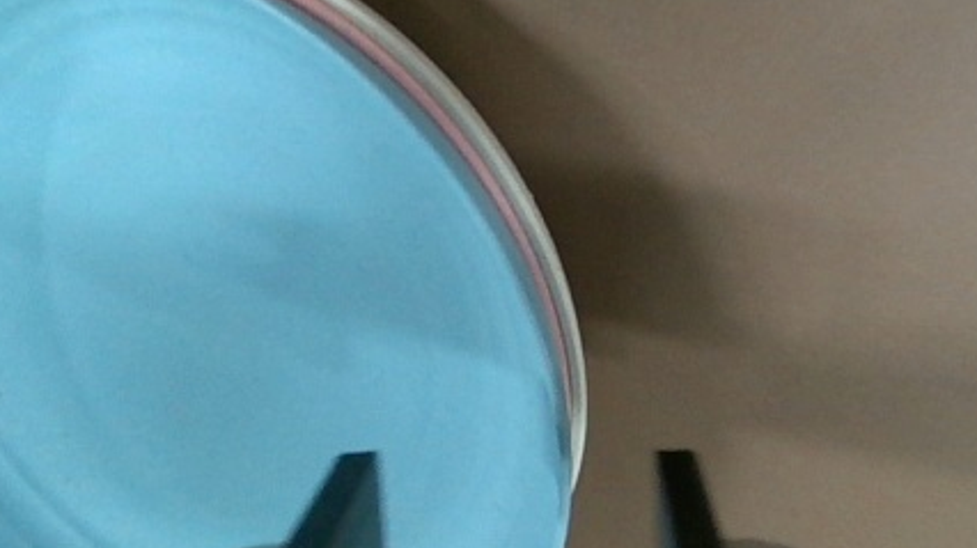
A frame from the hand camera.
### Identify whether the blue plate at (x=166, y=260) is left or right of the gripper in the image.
Left.

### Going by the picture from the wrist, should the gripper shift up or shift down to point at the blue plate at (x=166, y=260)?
Up.

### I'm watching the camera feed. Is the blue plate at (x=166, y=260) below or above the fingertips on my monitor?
Above.

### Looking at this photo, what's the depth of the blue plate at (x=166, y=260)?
About 21.7 cm.

